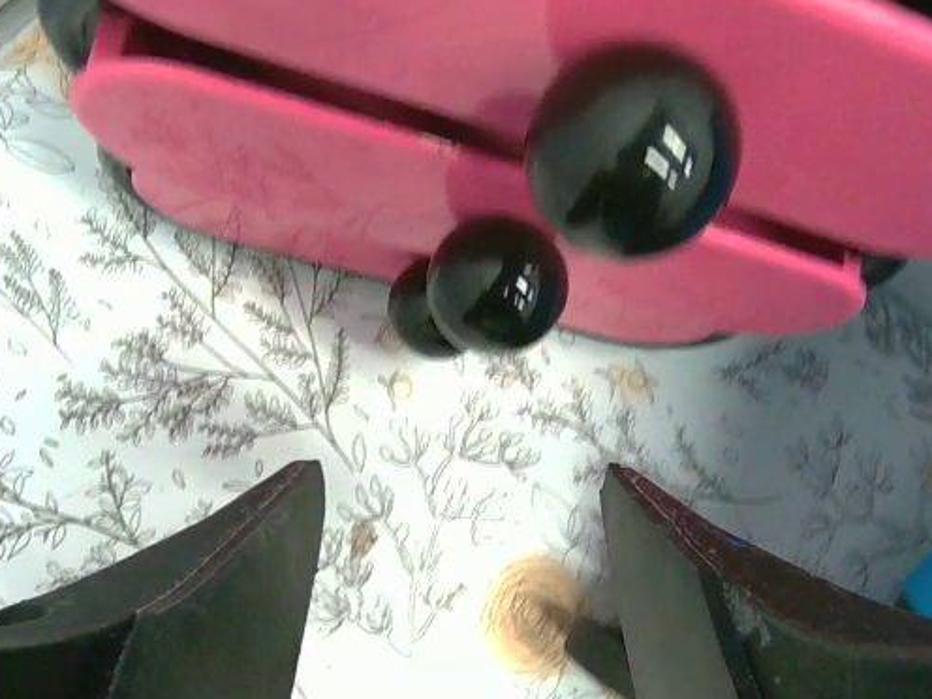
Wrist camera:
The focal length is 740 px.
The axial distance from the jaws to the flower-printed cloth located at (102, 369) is 65 millimetres.
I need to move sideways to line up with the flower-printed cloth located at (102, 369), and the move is 110 millimetres left.
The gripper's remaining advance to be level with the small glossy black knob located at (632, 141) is 6 millimetres.
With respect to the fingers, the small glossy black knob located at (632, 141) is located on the right.
